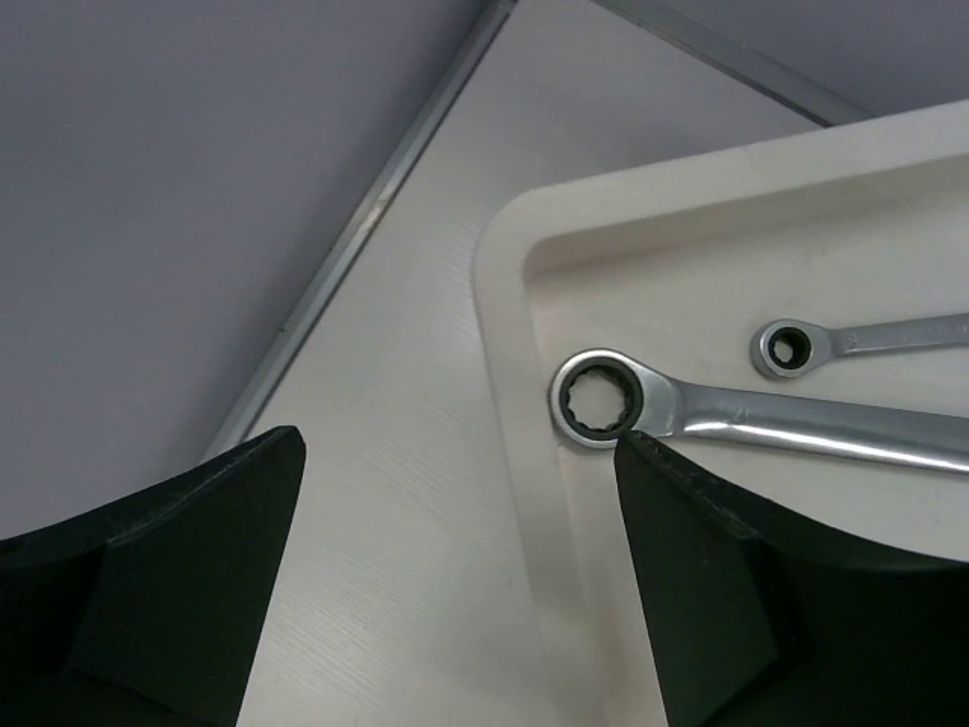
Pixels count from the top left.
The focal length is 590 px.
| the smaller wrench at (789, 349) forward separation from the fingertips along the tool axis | 5 centimeters |
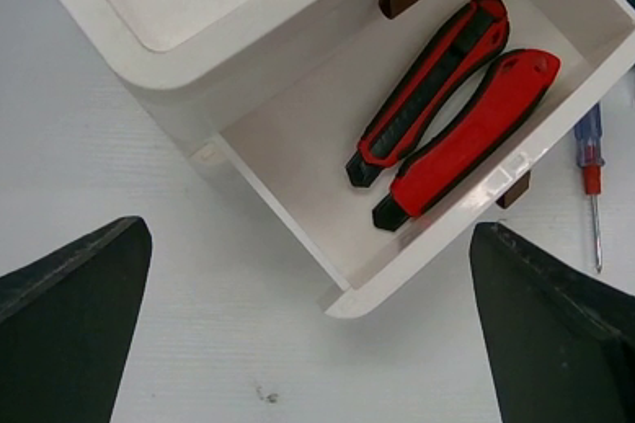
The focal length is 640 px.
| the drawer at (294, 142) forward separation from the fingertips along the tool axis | 19 centimeters |
